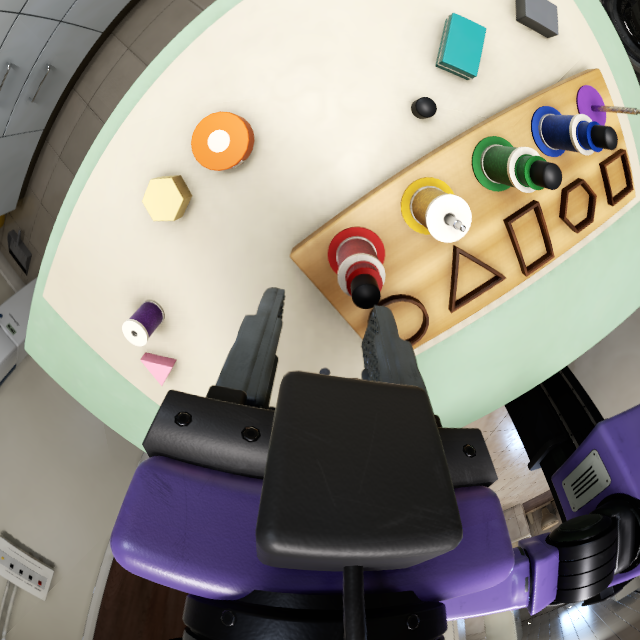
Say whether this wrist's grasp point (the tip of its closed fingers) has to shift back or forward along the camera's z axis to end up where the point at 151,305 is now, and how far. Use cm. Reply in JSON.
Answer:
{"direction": "forward", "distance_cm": 11.2}

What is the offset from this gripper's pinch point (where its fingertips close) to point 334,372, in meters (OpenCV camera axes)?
(0.013, 0.061, 0.164)

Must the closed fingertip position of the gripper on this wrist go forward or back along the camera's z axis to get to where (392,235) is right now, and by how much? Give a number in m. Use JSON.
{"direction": "forward", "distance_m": 0.055}

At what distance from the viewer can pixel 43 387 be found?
3.556 feet

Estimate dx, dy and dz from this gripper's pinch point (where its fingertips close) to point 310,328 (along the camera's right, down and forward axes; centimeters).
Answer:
(-1.3, 1.0, 13.1)

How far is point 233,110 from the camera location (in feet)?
0.580

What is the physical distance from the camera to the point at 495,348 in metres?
0.313

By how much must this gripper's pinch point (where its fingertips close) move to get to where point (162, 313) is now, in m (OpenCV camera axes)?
(-0.175, -0.006, 0.123)

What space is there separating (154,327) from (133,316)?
0.026 m

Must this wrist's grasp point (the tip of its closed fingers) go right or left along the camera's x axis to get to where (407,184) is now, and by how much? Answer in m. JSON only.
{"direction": "right", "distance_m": 0.062}

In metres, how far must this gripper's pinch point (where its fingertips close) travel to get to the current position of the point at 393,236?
0.101

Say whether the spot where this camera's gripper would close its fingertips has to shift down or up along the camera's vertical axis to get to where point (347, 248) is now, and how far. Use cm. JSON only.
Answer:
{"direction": "up", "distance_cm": 5.0}

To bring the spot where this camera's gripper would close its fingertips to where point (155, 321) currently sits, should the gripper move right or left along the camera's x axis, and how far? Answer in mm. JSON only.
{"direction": "left", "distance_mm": 176}

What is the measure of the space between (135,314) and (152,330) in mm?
25

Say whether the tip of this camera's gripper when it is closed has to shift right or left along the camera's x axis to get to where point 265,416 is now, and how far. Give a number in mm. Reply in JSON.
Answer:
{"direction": "left", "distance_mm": 17}

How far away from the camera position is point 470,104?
0.536 ft

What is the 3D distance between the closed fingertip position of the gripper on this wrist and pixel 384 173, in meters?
0.134

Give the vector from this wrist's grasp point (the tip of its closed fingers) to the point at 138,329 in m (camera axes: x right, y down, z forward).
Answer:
(-0.183, 0.010, 0.087)

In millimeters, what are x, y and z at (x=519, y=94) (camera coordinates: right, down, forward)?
(172, -194, 149)

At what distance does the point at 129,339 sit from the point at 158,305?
49 millimetres
